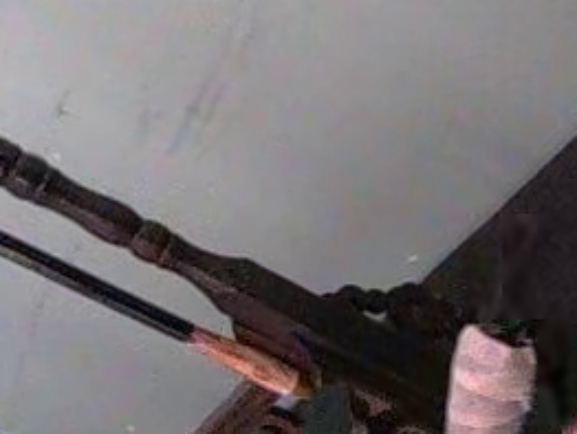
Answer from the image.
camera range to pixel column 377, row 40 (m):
0.40
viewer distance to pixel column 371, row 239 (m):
0.49
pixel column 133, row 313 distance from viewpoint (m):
0.28
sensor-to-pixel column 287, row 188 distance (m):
0.47
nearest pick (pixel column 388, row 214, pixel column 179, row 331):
pixel column 179, row 331
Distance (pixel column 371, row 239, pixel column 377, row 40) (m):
0.13
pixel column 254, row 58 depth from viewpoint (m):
0.42
